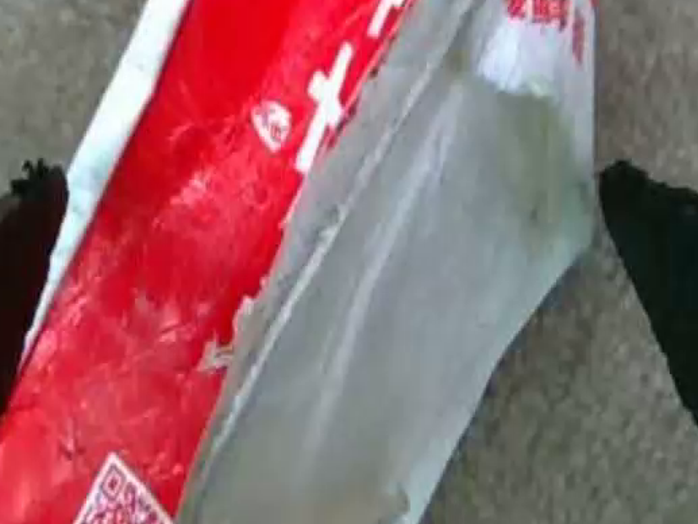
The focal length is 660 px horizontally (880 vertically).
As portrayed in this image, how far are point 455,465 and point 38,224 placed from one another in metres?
0.090

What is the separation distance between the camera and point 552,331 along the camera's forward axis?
0.463ft

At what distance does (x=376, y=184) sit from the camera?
114 mm

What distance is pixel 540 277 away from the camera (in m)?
0.136

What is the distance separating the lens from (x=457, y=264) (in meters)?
0.126

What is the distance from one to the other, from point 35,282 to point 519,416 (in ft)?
0.315

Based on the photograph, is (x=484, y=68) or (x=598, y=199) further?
(x=598, y=199)

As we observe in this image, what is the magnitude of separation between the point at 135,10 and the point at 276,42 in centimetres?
3.6

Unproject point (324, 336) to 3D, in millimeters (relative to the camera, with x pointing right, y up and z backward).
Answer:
(-5, -10, -120)

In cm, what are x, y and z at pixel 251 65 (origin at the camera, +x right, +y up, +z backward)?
(-2.0, 3.0, -13.0)

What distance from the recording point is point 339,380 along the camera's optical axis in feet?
0.406

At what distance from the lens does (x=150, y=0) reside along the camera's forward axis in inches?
5.05

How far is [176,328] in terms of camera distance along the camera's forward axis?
131 millimetres

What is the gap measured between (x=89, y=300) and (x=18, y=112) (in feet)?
0.132

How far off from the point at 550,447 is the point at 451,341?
0.093 feet

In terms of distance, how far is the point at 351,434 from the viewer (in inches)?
5.04

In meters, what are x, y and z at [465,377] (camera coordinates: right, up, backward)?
(0.023, -0.017, -0.136)

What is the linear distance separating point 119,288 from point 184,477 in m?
0.031

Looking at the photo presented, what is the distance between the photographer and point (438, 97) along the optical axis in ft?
0.369
